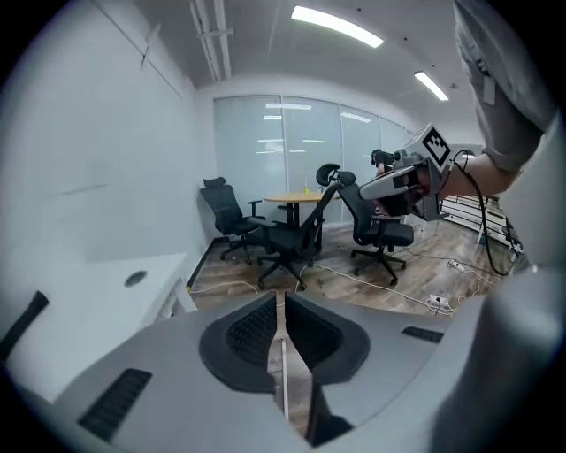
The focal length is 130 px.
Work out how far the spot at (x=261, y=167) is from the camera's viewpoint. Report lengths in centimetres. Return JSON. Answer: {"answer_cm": 202.6}
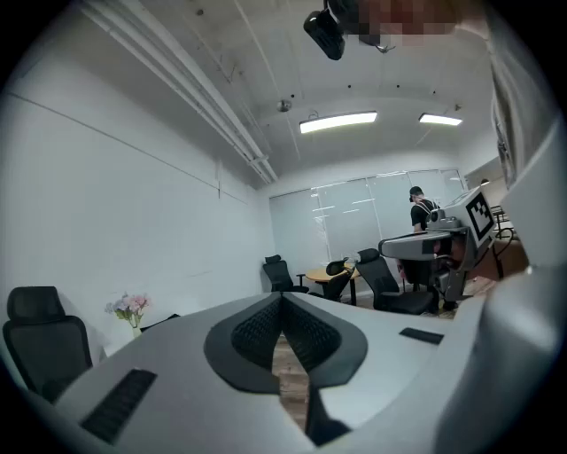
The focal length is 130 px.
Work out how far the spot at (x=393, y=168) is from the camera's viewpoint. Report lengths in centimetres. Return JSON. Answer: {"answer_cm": 237.2}
